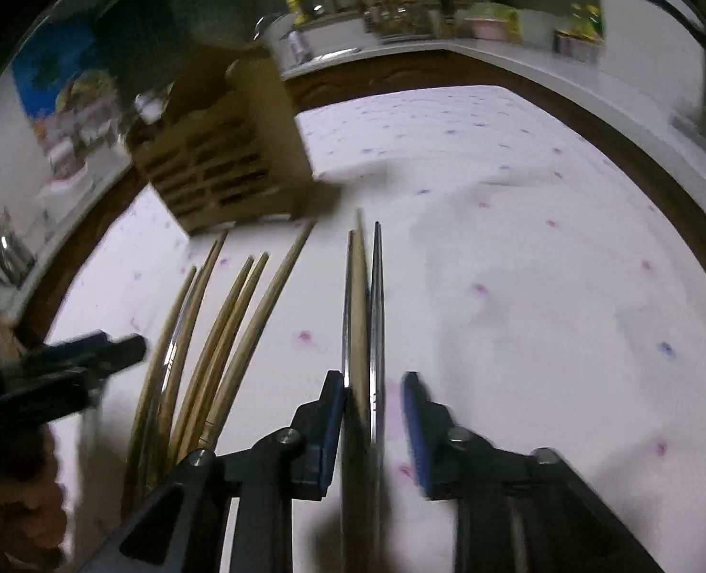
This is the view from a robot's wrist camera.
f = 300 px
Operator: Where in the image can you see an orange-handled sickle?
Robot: no orange-handled sickle in view
Operator: At what distance from the camera does the tablecloth at pixel (531,263) appear?
Robot: 14.7 centimeters
